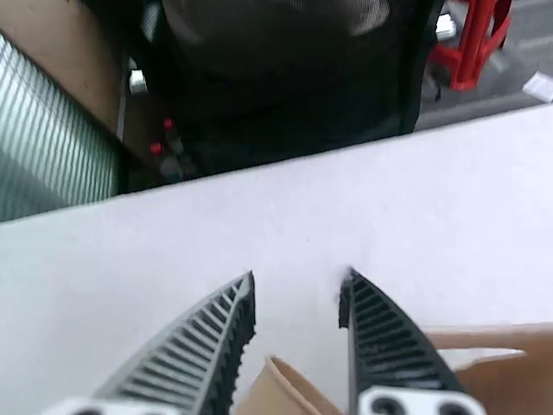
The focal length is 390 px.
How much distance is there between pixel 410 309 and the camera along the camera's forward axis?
290mm

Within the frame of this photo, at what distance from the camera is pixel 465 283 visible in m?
0.294

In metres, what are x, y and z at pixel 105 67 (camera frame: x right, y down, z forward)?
(-0.495, -0.406, 1.136)

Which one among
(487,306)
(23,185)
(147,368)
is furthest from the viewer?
(23,185)

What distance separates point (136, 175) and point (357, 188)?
3.370 feet

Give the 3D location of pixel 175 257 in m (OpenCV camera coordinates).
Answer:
(-0.088, 0.044, 0.341)

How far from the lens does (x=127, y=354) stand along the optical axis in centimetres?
30.3

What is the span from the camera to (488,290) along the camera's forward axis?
0.289m

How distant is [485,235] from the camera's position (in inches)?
12.29

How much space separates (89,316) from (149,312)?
0.170ft

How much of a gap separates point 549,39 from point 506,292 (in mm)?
1538

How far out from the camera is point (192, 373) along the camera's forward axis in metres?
0.088

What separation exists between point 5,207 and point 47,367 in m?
0.595

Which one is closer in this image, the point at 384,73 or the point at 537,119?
the point at 537,119

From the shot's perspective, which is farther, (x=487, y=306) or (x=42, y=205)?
(x=42, y=205)

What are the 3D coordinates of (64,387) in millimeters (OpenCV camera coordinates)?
(-160, 136, 295)

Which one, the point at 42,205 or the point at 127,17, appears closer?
the point at 127,17

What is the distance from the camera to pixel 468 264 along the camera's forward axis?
0.989 ft

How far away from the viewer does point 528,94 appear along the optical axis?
4.200 feet

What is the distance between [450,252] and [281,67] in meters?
0.376

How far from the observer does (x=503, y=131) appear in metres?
0.361

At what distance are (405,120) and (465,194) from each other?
0.414 metres

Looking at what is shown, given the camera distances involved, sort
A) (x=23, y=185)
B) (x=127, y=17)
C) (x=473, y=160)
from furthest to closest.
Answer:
1. (x=23, y=185)
2. (x=127, y=17)
3. (x=473, y=160)
